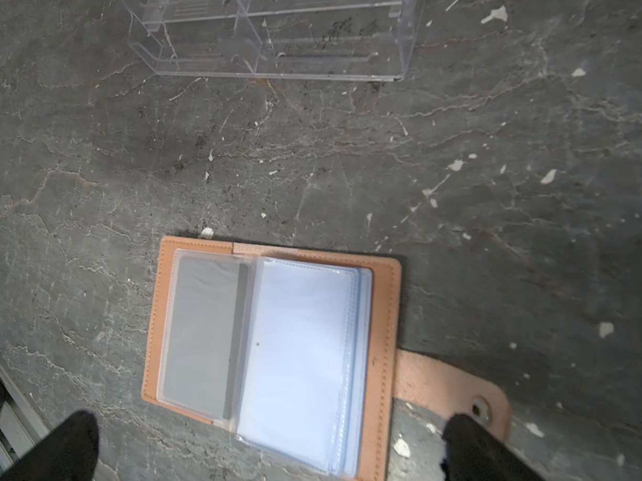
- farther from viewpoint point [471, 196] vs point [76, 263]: Point [76, 263]
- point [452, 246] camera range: 18 cm
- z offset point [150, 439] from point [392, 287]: 5 cm
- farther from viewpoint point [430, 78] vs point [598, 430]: Point [430, 78]
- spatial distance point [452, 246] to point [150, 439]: 22 cm
